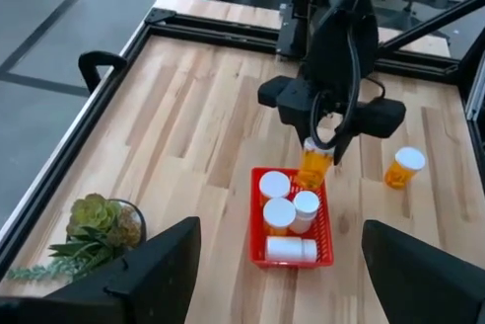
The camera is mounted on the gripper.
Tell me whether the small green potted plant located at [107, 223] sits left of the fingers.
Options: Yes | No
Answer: Yes
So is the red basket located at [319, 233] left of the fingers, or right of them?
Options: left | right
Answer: right
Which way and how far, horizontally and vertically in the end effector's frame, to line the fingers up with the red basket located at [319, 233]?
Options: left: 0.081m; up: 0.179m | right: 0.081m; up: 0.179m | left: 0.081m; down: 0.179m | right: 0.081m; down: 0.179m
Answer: right: 0.081m; down: 0.179m
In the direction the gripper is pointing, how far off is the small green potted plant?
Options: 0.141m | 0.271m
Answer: 0.271m
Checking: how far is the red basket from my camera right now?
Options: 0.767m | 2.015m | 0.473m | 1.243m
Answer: 0.473m
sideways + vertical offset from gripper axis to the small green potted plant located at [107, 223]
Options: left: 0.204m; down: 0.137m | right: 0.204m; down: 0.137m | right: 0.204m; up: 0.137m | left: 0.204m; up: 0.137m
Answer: left: 0.204m; down: 0.137m
